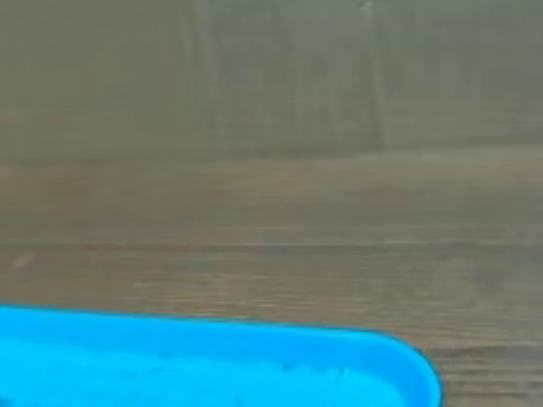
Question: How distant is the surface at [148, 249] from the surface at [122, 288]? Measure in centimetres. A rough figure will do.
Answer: 5

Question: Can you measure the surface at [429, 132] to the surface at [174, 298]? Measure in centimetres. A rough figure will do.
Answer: 26

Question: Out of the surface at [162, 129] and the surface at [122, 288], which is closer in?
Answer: surface at [122, 288]

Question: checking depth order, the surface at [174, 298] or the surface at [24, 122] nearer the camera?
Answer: surface at [174, 298]

